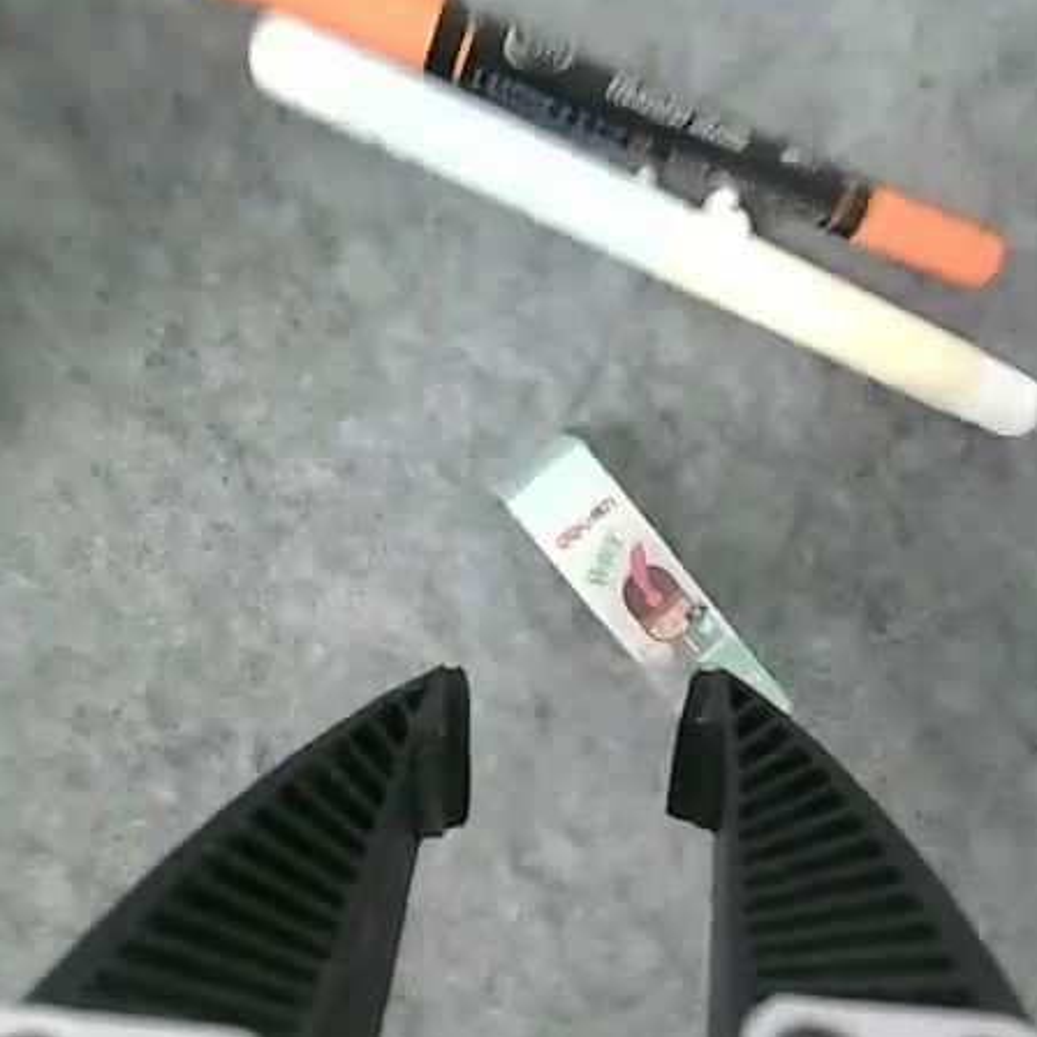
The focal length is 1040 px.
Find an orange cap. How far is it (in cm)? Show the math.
Location: (901, 230)
Opposite edges: (867, 214), (999, 270)
Size in pixels = √((999 - 867)² + (270 - 214)²) = 143 px
True size ≈ 2.6 cm
Distance from the camera = focal length · true size / size in pixels = 1040 · 2.6 / 143 = 18.9 cm
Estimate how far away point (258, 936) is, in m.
0.085
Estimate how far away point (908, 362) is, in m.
0.183
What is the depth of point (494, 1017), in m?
0.191
